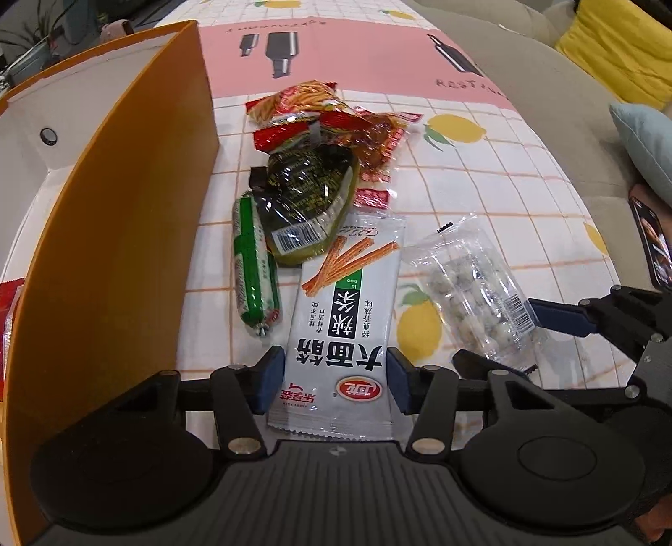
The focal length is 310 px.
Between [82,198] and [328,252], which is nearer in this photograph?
[82,198]

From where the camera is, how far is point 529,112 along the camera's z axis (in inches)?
13.28

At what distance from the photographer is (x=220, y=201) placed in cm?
21.1

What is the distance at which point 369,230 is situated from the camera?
0.186 m

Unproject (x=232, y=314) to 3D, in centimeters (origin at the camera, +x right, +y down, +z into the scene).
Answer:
(-6.2, 2.0, 17.6)

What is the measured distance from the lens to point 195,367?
160mm

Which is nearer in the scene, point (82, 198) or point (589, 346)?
point (82, 198)

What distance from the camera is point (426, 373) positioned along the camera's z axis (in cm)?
10.6

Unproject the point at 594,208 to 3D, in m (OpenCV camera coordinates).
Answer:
(0.315, -0.089, 0.280)

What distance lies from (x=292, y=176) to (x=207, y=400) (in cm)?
14.5

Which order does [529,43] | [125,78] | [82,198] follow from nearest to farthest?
[82,198] → [125,78] → [529,43]

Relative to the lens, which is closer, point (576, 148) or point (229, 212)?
point (229, 212)

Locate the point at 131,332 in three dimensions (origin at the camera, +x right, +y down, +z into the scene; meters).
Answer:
(-0.086, 0.021, 0.110)

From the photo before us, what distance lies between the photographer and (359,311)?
0.542 ft

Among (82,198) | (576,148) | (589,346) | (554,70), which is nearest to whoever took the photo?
(82,198)

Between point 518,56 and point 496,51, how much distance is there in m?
0.078

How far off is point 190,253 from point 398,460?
17.6 centimetres

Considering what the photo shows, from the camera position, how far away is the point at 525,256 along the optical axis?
0.215m

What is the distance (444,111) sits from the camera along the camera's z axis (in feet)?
0.957

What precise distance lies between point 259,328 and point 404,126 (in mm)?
200

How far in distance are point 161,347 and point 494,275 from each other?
20.1cm

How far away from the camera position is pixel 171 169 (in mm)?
146

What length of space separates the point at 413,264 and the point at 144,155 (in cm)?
16.7
